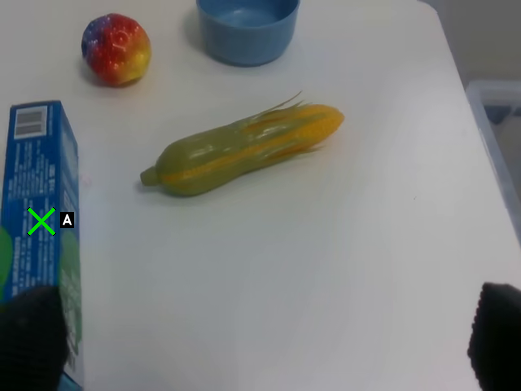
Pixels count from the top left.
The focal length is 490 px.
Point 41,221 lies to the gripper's left.
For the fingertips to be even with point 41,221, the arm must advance 22.1 cm.
